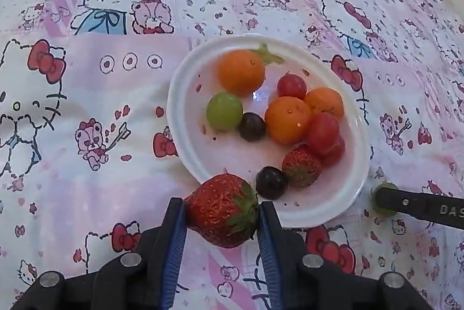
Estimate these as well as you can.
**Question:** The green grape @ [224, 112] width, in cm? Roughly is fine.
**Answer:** Approx. 3cm

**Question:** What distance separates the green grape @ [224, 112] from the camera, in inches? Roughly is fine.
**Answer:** Approx. 9in

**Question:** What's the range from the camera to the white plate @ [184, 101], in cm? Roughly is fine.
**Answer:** Approx. 23cm

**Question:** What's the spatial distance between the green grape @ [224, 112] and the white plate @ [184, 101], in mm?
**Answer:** Approx. 34mm

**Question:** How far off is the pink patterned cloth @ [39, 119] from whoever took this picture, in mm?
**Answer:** Approx. 196mm

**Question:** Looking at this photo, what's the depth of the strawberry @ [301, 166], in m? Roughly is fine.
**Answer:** Approx. 0.21m

